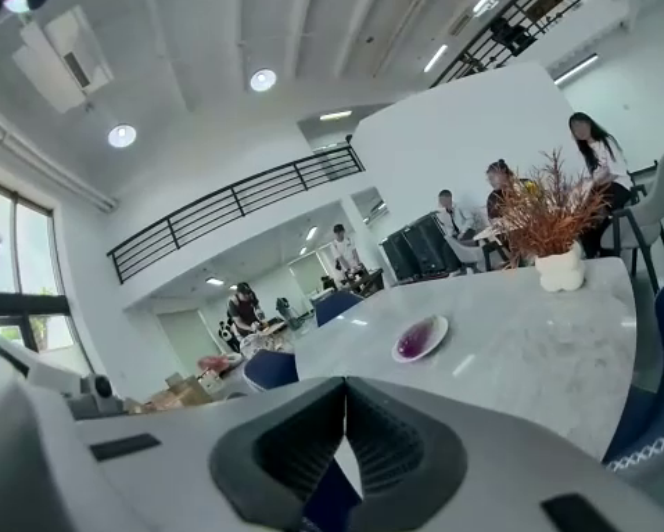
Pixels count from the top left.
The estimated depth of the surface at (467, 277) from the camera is 656 mm.
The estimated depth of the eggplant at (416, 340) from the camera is 407 mm.
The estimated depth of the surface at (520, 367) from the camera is 211 mm.
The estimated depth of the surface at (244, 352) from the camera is 2162 mm.
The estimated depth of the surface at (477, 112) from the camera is 2044 mm.
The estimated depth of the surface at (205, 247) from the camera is 3842 mm.
